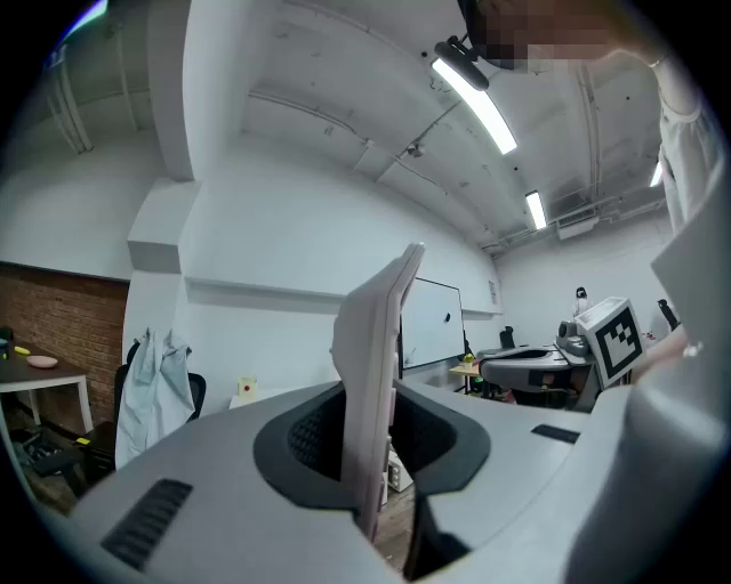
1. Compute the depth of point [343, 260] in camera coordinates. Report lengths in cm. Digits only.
153.8
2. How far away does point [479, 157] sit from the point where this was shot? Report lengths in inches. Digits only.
72.1
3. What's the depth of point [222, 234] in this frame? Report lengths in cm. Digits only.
102.3
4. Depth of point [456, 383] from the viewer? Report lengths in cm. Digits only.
222.0
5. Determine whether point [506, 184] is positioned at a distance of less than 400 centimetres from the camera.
Yep
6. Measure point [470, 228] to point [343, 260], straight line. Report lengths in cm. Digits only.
304.0
